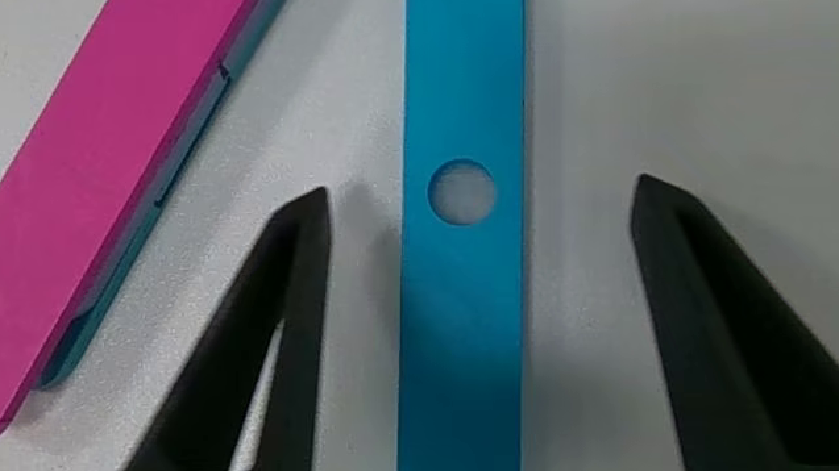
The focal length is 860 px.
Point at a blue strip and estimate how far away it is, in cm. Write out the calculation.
Location: (465, 1)
Opposite edges: (403, 208), (523, 211)
Apparent size = √((523 − 403)² + (211 − 208)²) = 120 px
True size ≈ 1.8 cm
Depth = focal length × true size / apparent size = 860 × 1.8 / 120 = 12.9 cm
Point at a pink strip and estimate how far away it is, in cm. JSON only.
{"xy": [32, 258], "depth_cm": 13.0}
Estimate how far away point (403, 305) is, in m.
0.127
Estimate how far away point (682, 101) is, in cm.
13.4
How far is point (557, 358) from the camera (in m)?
0.131
